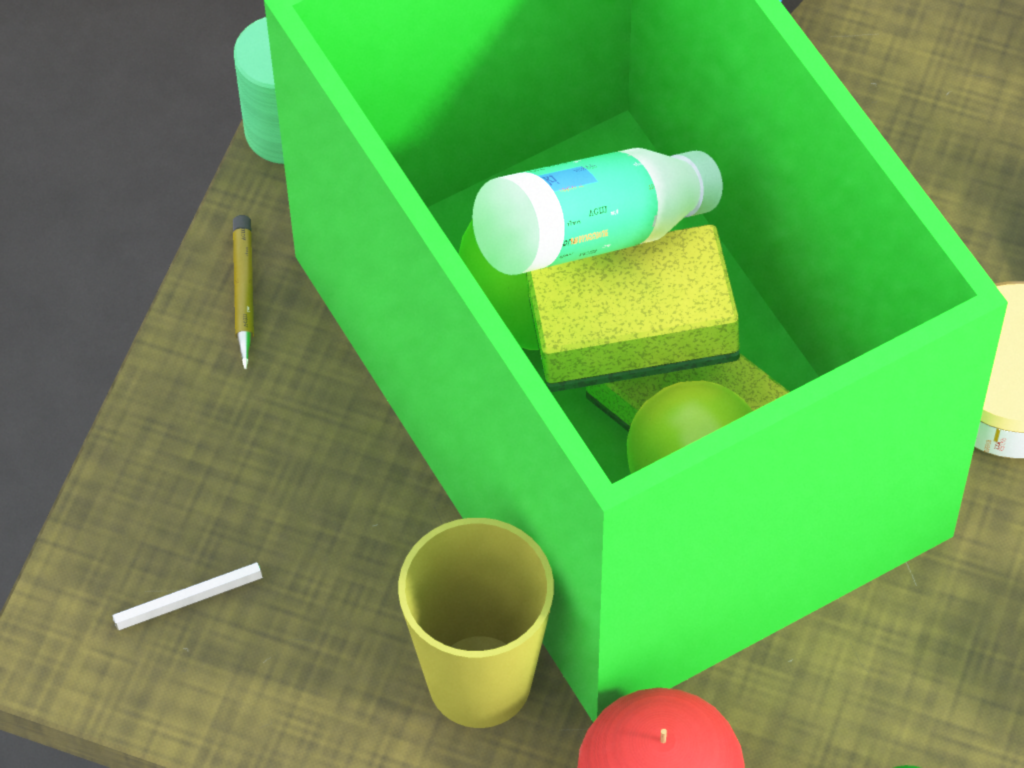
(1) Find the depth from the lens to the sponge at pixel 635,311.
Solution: 1.55 m.
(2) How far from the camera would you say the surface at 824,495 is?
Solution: 1.48 m.
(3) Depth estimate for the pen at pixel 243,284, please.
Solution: 1.67 m.
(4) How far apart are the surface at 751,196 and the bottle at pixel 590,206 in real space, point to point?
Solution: 0.14 m.
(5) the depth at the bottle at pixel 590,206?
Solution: 1.51 m.
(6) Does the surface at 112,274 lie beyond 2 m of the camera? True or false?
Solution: True.
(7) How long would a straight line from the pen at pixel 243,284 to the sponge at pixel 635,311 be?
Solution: 0.23 m.
